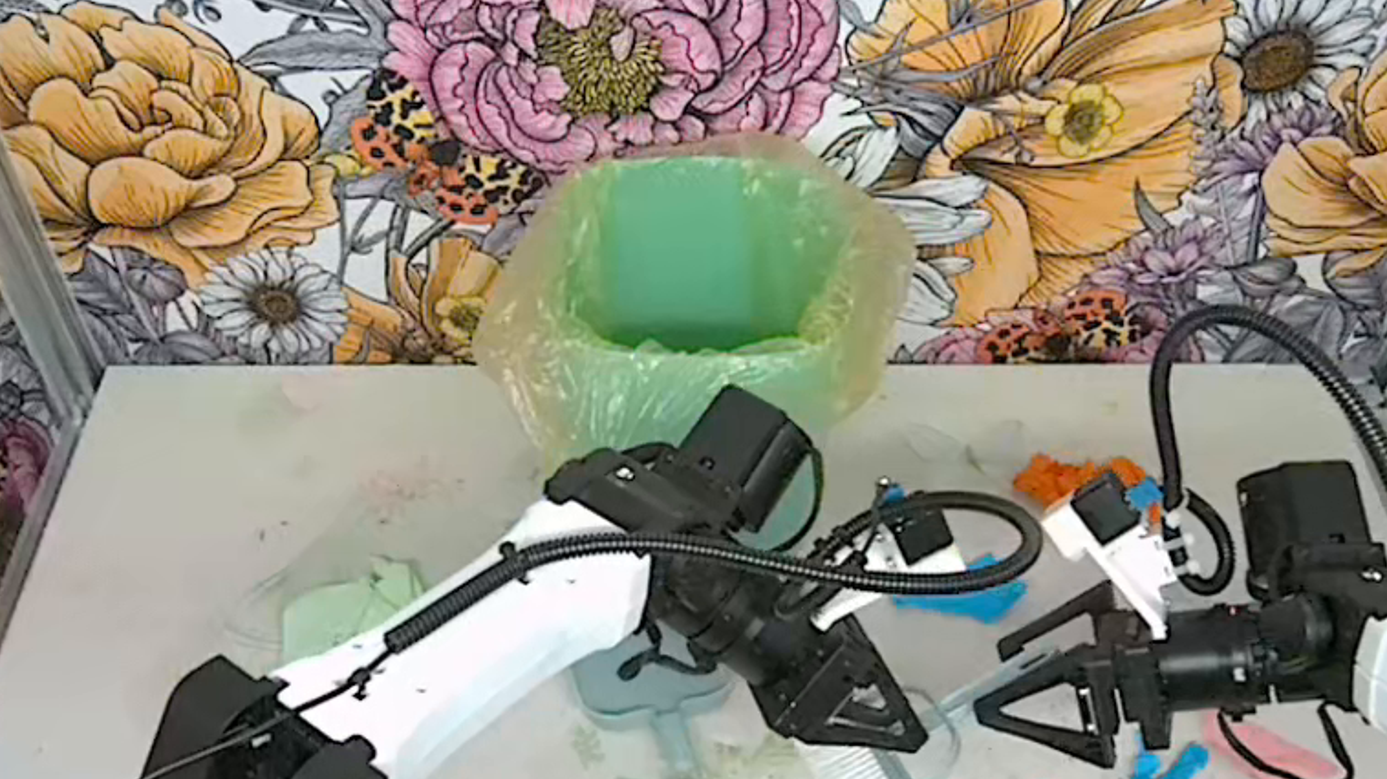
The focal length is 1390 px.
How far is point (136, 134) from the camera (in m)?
1.073
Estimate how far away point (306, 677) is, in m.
0.531
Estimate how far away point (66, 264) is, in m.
1.171
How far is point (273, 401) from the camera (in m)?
1.218
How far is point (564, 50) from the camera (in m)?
1.022
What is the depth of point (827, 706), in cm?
76.1
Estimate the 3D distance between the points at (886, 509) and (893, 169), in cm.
44.8
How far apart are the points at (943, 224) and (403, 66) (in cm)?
44.7
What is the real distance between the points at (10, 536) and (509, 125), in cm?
54.1
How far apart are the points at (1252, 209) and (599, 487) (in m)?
0.743
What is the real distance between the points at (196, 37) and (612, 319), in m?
0.362
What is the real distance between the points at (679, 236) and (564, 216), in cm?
10.3
